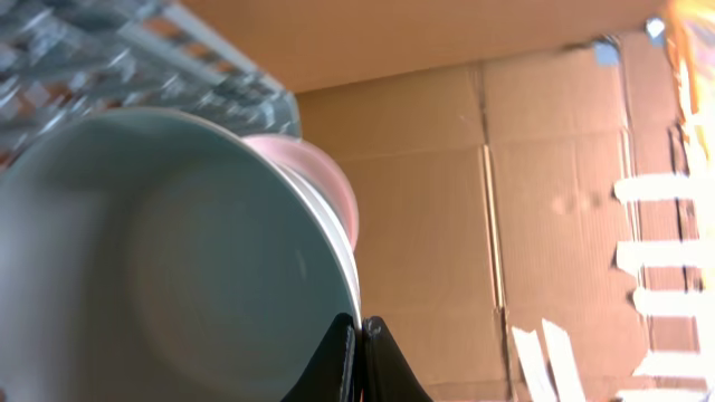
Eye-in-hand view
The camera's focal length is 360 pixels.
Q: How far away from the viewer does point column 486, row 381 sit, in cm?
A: 84.4 cm
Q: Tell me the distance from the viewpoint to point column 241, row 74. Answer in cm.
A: 44.9 cm
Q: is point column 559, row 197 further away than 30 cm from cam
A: Yes
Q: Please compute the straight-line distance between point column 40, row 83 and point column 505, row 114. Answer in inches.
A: 32.1 in
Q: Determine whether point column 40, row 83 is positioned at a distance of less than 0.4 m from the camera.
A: Yes
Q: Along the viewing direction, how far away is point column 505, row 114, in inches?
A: 32.8 in
